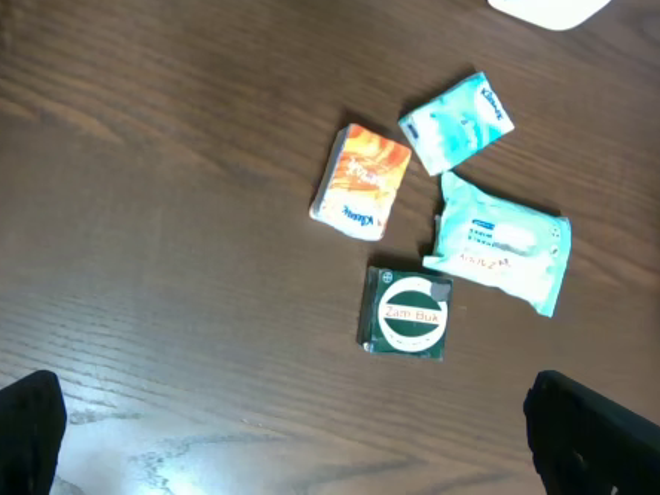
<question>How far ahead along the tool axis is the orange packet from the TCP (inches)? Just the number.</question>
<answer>10.5</answer>
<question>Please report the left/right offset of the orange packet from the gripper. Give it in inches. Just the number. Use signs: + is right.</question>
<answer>+2.2</answer>
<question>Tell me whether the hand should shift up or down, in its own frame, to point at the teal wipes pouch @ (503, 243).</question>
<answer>down</answer>
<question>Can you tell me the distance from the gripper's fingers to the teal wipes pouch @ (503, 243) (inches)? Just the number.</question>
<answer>12.6</answer>
